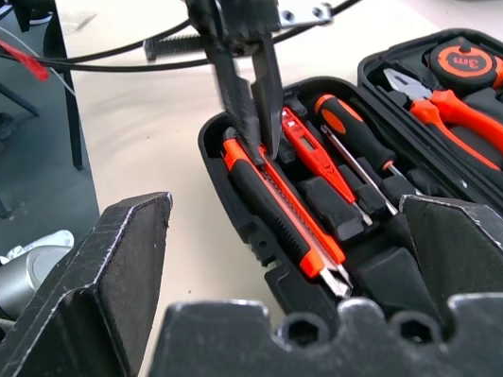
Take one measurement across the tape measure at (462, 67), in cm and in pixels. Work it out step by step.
Real size ≈ 6.3 cm
Edge pixels: (433, 51), (498, 87)
Size in the image = √((498 − 433)² + (87 − 51)²) = 74 px
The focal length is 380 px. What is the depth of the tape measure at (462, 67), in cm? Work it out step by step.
Depth = focal length × real size / size in the image = 380 × 6.3 / 74 = 32.4 cm
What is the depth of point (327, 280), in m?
0.22
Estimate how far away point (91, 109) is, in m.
0.36
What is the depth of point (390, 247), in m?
0.23
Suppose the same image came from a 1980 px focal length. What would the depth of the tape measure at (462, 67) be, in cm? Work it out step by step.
Depth = focal length × real size / size in the image = 1980 × 6.3 / 74 = 168.6 cm
